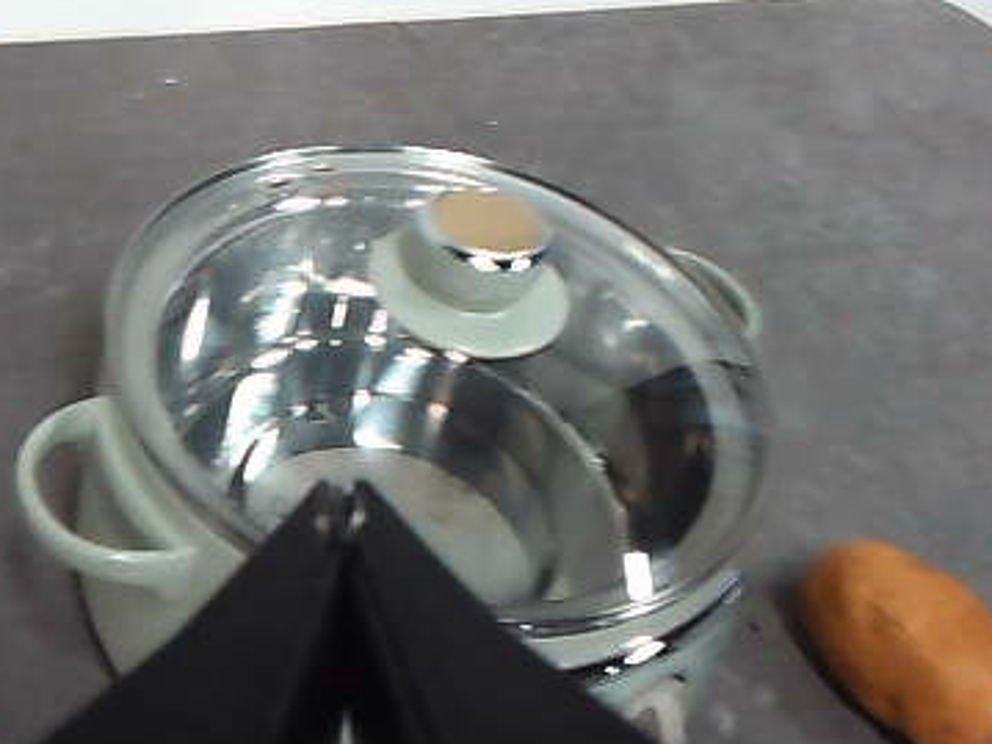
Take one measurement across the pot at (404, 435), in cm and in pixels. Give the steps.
True size ≈ 23.1 cm
Edge pixels: (99, 392), (762, 460)
Apparent size = sqrt((762 - 99)^2 + (460 - 392)^2) = 666 px
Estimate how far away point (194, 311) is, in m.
0.468
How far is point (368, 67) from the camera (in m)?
0.874
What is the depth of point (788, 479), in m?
0.625
